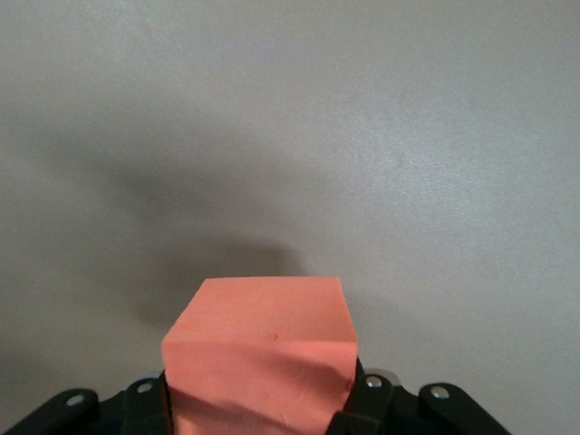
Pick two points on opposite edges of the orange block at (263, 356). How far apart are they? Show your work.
Physical span ≈ 6.1 cm
Edges: (162, 356), (356, 356)
Span in pixels = 356 − 162 = 194 px
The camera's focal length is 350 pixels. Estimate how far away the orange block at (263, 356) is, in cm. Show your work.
Depth = focal length × physical span ÷ span in pixels = 350 × 6.1 ÷ 194 = 11.0 cm
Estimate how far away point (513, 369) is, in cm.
22.3
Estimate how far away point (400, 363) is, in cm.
22.6
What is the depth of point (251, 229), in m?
0.215
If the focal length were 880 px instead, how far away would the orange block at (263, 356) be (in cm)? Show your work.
Depth = focal length × physical span ÷ span in pixels = 880 × 6.1 ÷ 194 = 27.7 cm
